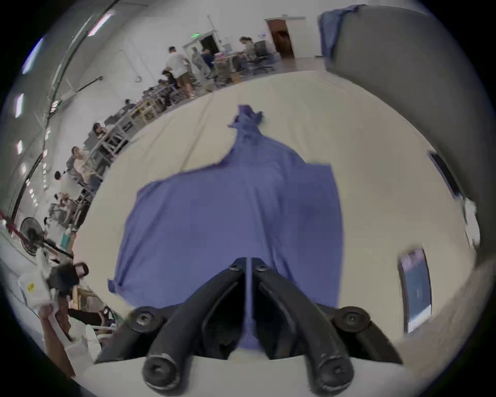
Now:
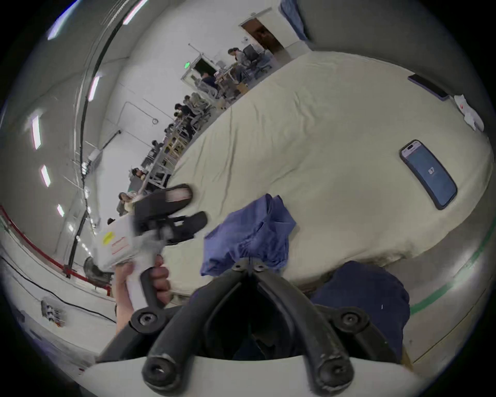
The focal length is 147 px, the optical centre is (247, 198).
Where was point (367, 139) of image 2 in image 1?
[368, 215]
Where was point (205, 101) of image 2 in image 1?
[194, 77]
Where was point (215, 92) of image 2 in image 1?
[207, 72]
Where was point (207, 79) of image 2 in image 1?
[206, 56]
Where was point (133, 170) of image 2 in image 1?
[94, 125]
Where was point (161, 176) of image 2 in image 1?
[117, 142]
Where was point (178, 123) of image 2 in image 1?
[159, 89]
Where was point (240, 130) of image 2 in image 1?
[209, 124]
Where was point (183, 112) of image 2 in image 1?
[168, 80]
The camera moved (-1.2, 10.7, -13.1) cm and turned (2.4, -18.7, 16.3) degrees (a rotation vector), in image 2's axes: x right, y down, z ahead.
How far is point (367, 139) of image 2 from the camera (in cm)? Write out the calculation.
Match in image 1: (368, 215)
Lens distortion: too large to triangulate
Depth by eye ≈ 25.6 cm
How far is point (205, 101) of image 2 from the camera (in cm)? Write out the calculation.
Match in image 1: (194, 77)
Lens distortion: too large to triangulate
Depth by eye ≈ 486.5 cm
